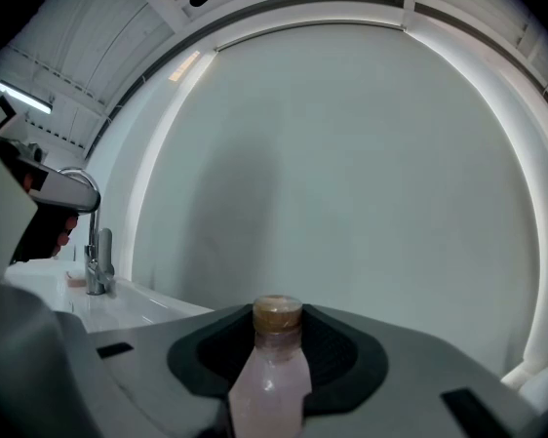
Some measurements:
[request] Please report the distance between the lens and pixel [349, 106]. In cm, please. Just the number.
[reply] 33.7
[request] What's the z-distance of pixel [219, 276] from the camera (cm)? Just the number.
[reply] 31.4
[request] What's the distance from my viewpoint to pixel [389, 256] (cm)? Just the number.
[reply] 23.1
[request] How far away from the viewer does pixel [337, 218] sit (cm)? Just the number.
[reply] 27.6
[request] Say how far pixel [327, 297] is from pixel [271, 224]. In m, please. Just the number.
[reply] 0.181
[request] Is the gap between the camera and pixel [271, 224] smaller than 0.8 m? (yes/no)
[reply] yes
